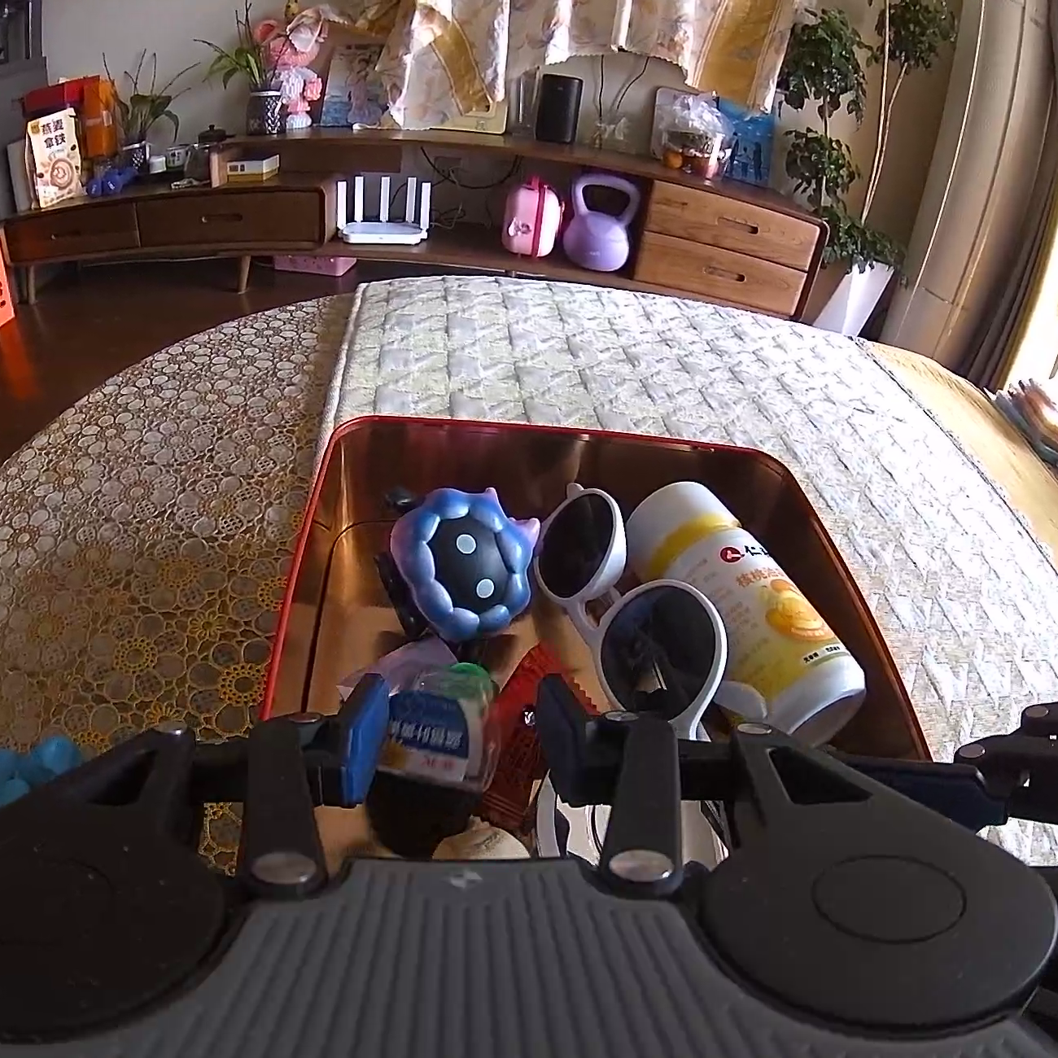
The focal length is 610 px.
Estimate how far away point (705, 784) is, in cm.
8.9
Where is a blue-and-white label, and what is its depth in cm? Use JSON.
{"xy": [430, 732], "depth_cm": 13.9}
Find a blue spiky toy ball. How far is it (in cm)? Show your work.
Pixel: (458, 561)
Edge pixels: (449, 643), (470, 492)
Size in pixels = sqrt((470 - 449)^2 + (643 - 492)^2) = 152 px
Actual size: about 4.8 cm
Distance = focal length * actual size / size in pixels = 610 * 4.8 / 152 = 19.3 cm
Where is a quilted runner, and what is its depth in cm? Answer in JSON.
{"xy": [632, 366], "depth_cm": 40.2}
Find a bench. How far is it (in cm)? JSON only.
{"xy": [88, 521], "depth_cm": 26.0}
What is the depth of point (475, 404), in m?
0.345
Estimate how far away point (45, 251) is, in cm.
143.7
